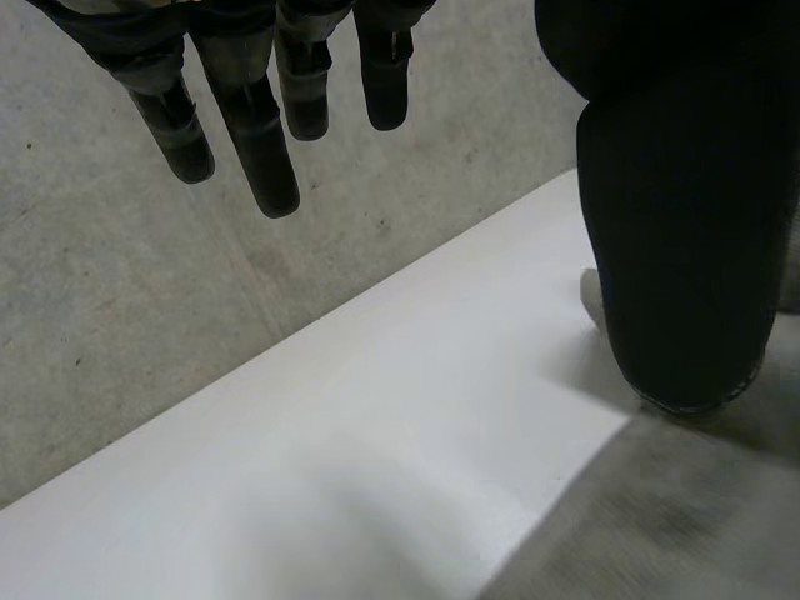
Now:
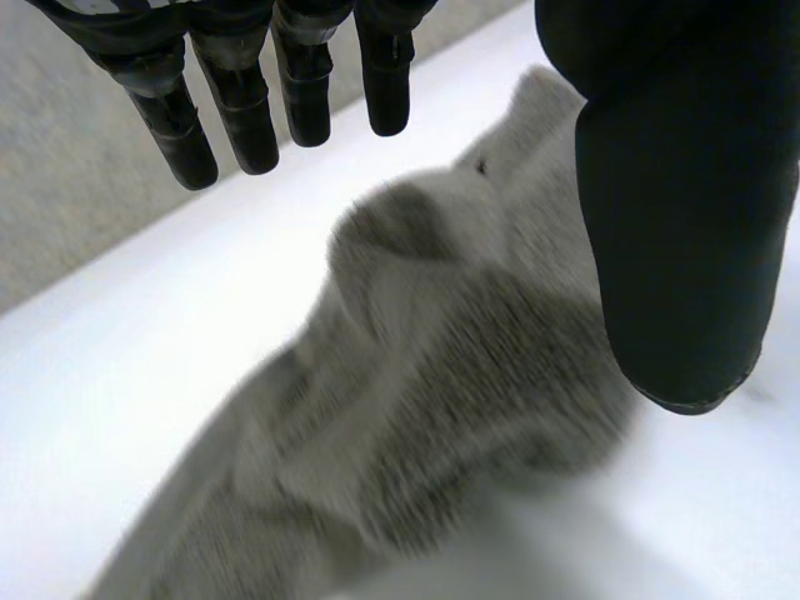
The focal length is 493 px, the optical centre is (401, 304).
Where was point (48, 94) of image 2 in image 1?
[20, 297]
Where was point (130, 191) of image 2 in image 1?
[98, 401]
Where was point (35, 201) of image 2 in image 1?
out of view
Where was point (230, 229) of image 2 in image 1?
[220, 452]
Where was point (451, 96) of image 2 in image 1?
[467, 293]
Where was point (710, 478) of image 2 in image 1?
out of view
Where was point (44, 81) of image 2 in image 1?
[19, 285]
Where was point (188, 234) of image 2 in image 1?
[164, 456]
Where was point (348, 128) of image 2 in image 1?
[354, 324]
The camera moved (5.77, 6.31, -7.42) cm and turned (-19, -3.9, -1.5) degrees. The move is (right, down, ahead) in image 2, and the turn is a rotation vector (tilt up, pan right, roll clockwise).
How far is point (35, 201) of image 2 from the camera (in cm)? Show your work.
In image 1: out of view, so can't triangulate
Depth ≈ 60.1 cm
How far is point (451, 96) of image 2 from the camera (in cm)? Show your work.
In image 1: (467, 293)
Lens distortion: small
Without the rotation = (467, 293) rotated by (19, 3.9, 1.5) degrees = (510, 123)
Disparity in x = 510 − 451 = 59 px
Pixels from centre = 510 − 401 = 109 px
Depth = (focal length × move right − pixels from centre × move ahead) / disparity = (493 × 5.77 − 109 × (-7.42)) / 59 = (2844.61 − (-808.78)) / 59 = 3653.39 / 59 = 61.9 cm
